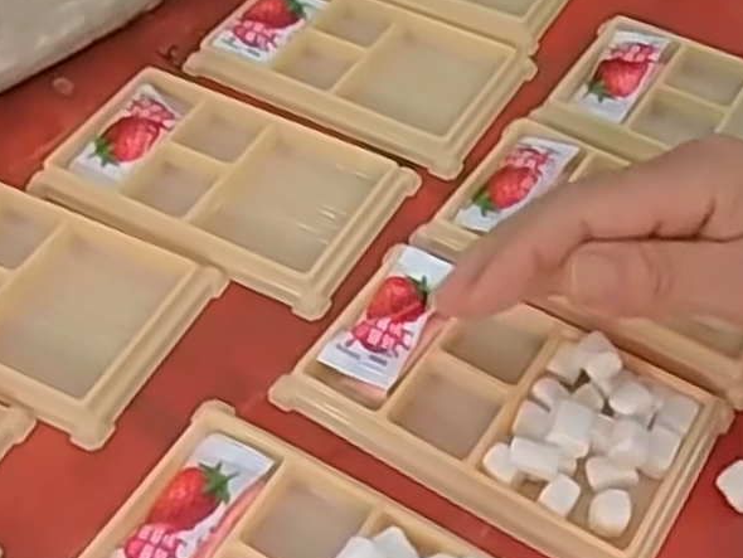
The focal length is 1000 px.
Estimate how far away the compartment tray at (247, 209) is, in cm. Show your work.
Opposite edges: (89, 118), (369, 246)
Actual size ≈ 12.5 cm
Apparent size = √((369 - 89)² + (246 - 118)²) = 308 px
Distance from the camera = focal length × actual size / apparent size = 1000 × 12.5 / 308 = 40.6 cm
